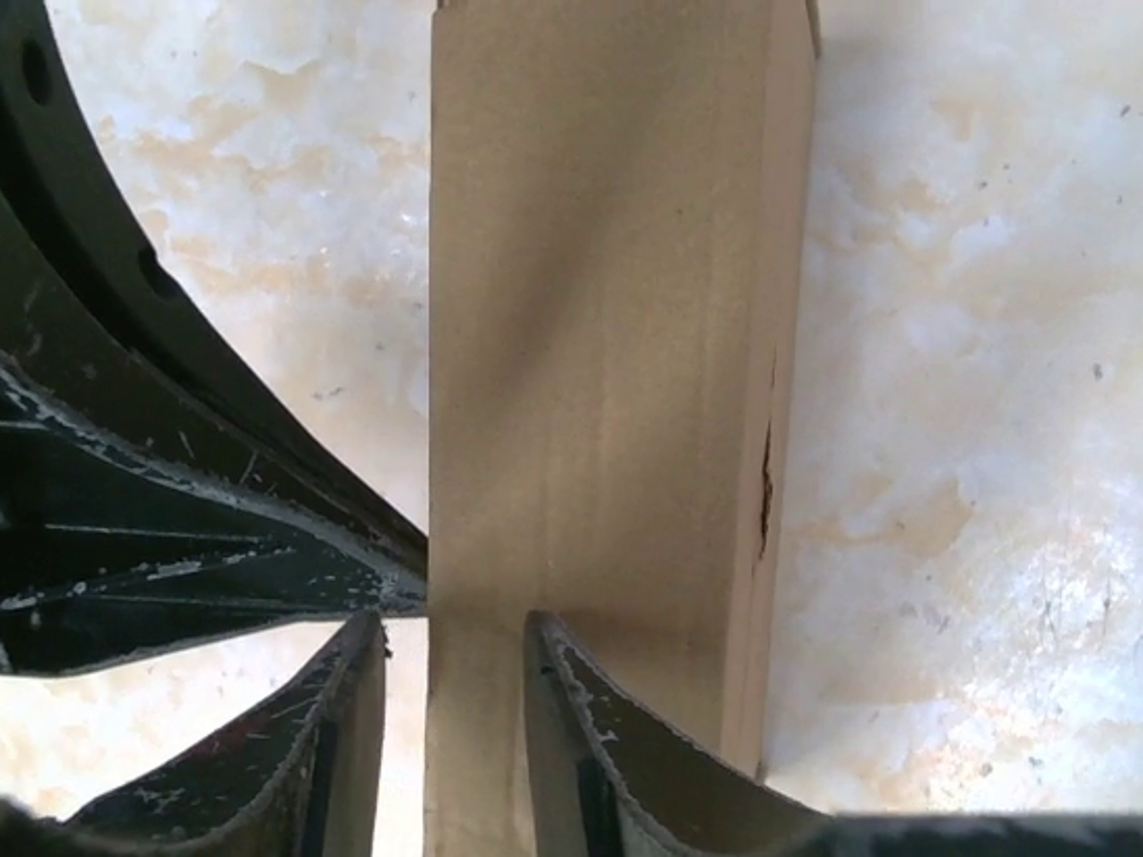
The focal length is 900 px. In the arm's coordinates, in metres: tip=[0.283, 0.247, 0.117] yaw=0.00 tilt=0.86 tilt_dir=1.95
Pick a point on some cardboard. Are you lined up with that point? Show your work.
Cardboard: pixel (617, 105)
Going straight down, the gripper lands at: (611, 550)
Gap right in the image ≈ 0.026 m
Gap up in the image ≈ 0.081 m
Image right, in the arm's axes = (cos(yaw), sin(yaw)) = (cos(0.00), sin(0.00)) = (1.000, 0.000)
Image up, in the arm's axes = (-sin(yaw), cos(yaw)) = (0.000, 1.000)
Move = gap right × image right + gap up × image up = 0.026 × (1.000, 0.000) + 0.081 × (0.000, 1.000) = (0.026, 0.081) m
Target = tip + move = (0.283, 0.247) + (0.026, 0.081) = (0.309, 0.328) m
Distance to move = √(0.026² + 0.081²) = 0.085 m
Lined up (within 0.02 m)? 0.085 ≥ 0.02, so no
